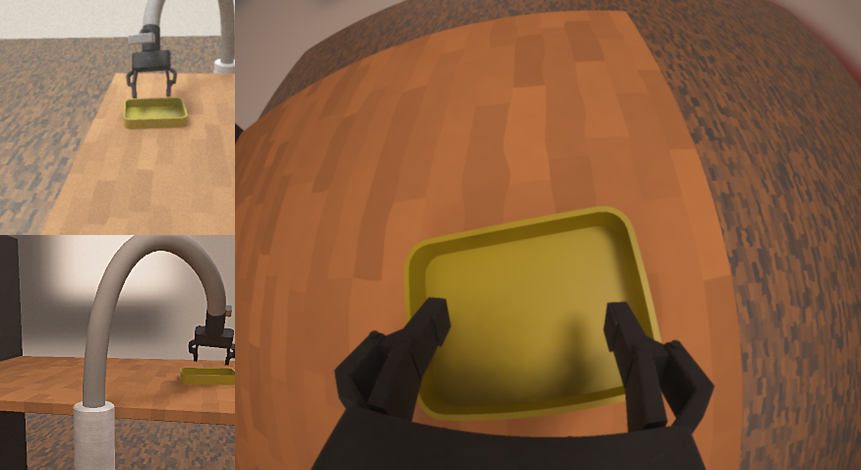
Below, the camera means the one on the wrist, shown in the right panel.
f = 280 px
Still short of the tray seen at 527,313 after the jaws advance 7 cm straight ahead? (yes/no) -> no
